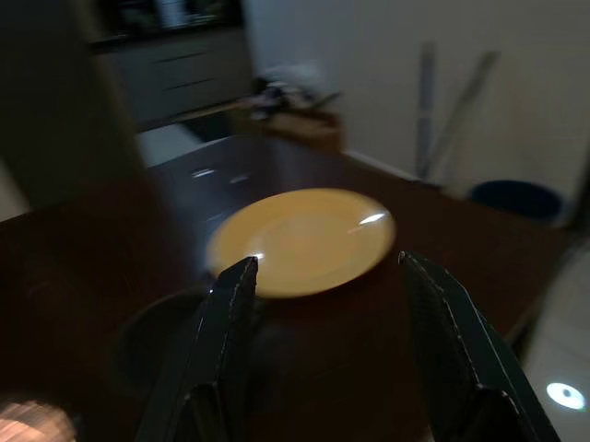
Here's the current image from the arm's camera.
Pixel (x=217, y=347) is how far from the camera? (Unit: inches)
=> about 2.9 in
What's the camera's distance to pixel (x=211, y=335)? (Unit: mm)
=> about 76 mm
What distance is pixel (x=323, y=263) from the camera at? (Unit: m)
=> about 0.415 m
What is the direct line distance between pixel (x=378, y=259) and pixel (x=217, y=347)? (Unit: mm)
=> about 343 mm
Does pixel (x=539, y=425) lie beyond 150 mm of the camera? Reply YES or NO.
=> NO
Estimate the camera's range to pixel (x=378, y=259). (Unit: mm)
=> about 400 mm
